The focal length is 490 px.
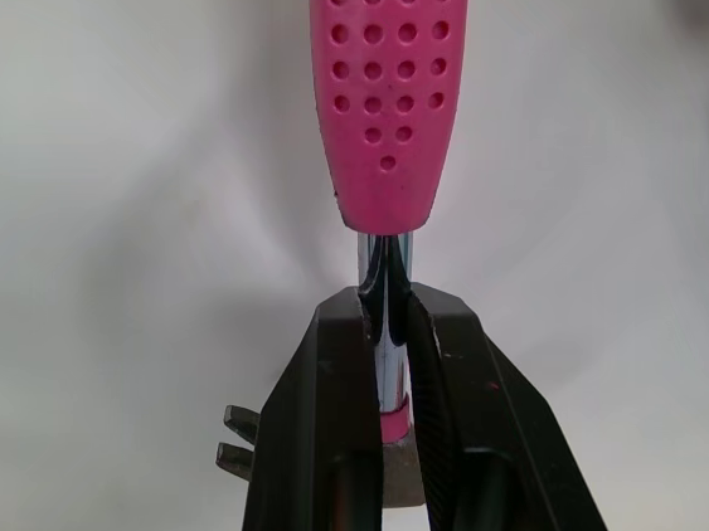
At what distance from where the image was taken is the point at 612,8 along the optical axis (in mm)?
101

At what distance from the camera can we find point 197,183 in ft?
0.336

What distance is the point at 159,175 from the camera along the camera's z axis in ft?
0.329

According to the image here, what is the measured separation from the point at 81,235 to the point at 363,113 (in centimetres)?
6.9

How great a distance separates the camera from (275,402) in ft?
0.217

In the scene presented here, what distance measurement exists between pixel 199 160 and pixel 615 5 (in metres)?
0.091

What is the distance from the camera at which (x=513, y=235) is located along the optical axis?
0.122m

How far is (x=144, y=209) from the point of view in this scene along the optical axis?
0.103 meters

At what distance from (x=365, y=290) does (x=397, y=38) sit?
0.044m

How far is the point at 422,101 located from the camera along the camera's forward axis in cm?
7.0

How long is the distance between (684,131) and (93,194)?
136 mm

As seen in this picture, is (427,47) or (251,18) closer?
(427,47)

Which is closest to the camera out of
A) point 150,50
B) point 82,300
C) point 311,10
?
point 311,10

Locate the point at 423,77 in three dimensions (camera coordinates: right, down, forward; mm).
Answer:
(10, -26, 69)

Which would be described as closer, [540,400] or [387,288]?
[540,400]

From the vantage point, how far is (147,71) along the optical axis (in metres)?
0.091

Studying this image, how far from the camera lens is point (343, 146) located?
7.4 centimetres

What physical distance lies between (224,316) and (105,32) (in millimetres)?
64

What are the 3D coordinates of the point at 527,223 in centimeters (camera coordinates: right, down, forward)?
(4.2, -1.0, 12.1)

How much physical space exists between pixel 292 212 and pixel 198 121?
2.7 centimetres

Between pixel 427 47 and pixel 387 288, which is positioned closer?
pixel 427 47

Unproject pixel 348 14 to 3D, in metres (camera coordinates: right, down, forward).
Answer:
(-0.001, -0.033, 0.064)

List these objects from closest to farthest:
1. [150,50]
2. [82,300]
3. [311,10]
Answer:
[311,10]
[150,50]
[82,300]
